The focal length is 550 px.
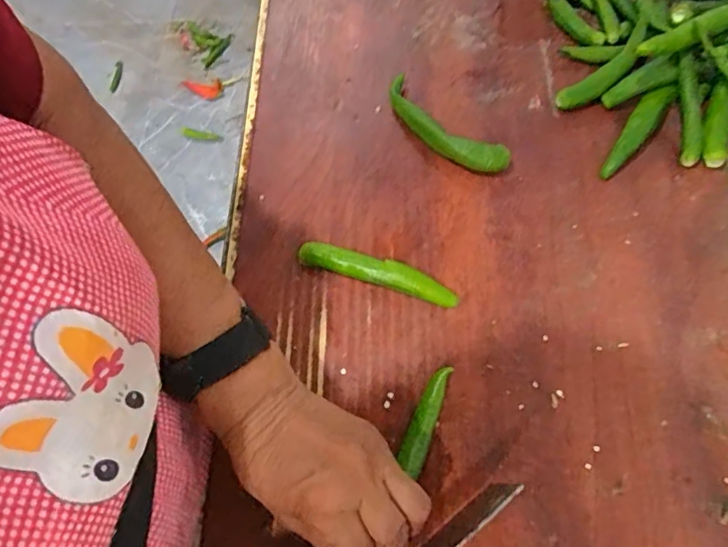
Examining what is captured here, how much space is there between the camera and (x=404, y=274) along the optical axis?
16.11 inches

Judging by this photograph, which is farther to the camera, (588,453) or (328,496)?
(588,453)

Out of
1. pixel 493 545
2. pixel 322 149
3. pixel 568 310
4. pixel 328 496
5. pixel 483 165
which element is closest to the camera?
pixel 328 496

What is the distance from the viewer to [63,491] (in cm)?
20.0

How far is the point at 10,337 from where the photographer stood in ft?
0.587

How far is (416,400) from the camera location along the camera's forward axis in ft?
1.244

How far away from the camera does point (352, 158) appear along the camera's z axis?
48.1 cm

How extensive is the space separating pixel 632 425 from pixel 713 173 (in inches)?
8.77

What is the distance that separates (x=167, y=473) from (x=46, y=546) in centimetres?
10.5

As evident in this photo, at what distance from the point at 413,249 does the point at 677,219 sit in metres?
0.210

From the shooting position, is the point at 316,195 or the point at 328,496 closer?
the point at 328,496

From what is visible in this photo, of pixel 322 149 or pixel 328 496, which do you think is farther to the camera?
pixel 322 149

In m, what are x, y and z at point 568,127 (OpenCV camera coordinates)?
(0.176, -0.126, 0.468)

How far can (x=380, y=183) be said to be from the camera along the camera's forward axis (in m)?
0.468

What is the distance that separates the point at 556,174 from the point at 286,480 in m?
0.321

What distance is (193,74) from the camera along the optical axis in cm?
154.1

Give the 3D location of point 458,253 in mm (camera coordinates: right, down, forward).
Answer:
(74, -16, 429)

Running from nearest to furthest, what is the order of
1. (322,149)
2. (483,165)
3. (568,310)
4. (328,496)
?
1. (328,496)
2. (568,310)
3. (483,165)
4. (322,149)

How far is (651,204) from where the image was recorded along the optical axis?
431 millimetres

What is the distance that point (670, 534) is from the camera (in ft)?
1.093

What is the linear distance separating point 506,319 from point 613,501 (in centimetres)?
13.6

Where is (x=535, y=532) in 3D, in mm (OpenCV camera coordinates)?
(108, 162, 341)

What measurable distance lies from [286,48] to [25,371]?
16.83 inches
